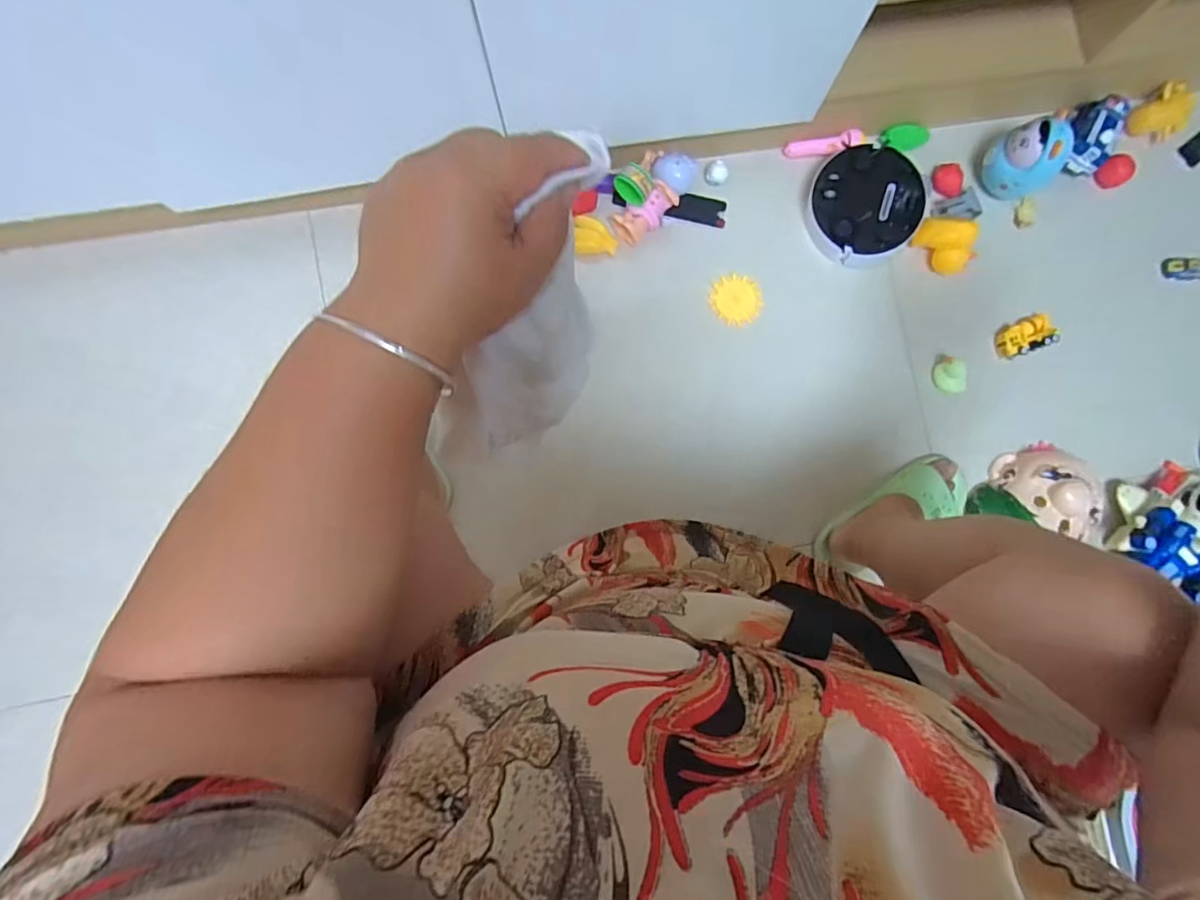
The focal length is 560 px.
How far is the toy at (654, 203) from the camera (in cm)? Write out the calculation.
Endpoints: (677, 153), (626, 245)
Real size ≈ 14.7 cm
Apparent size = √((677 - 626)² + (245 - 153)²) = 105 px
Depth = focal length · real size / apparent size = 560 · 14.7 / 105 = 78.4 cm
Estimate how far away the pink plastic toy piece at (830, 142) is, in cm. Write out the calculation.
Endpoints: (782, 154), (866, 136)
Real size ≈ 12.7 cm
Apparent size = √((866 - 782)² + (154 - 136)²) = 86 px
Depth = focal length · real size / apparent size = 560 · 12.7 / 86 = 82.7 cm
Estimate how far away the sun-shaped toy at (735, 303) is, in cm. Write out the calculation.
Endpoints: (707, 300), (763, 300)
Real size ≈ 8.1 cm
Apparent size = 763 - 707 = 56 px
Depth = focal length · real size / apparent size = 560 · 8.1 / 56 = 81.0 cm
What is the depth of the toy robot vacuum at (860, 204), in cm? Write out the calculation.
Endpoints: (862, 143), (862, 265)
Real size ≈ 17.6 cm
Apparent size = 265 - 143 = 122 px
Depth = focal length · real size / apparent size = 560 · 17.6 / 122 = 80.8 cm
